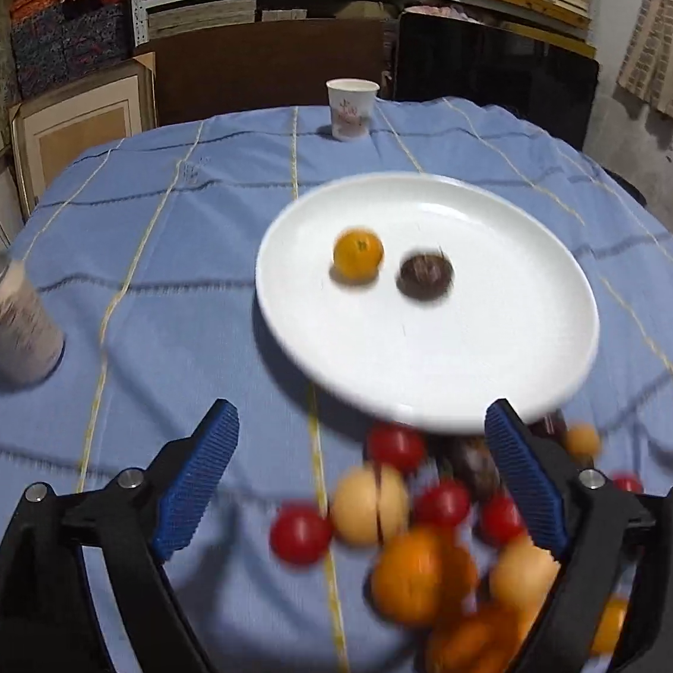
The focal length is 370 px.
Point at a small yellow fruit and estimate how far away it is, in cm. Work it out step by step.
Position in the image: (357, 251)
Edge pixels: (358, 228), (358, 282)
Apparent span = 282 - 228 = 54 px
Actual span: about 3.9 cm
Depth = focal length * actual span / apparent span = 370 * 3.9 / 54 = 26.7 cm
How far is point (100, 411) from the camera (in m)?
0.192
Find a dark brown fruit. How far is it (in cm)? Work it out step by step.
Position in the image: (423, 275)
Edge pixels: (399, 275), (452, 278)
Apparent span = sqrt((452 - 399)^2 + (278 - 275)^2) = 53 px
Actual span: about 4.0 cm
Depth = focal length * actual span / apparent span = 370 * 4.0 / 53 = 27.9 cm
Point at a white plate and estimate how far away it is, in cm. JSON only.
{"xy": [515, 326], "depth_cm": 25.8}
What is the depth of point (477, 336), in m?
0.251
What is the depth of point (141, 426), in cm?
19.1
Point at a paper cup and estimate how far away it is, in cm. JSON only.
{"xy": [351, 96], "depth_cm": 43.2}
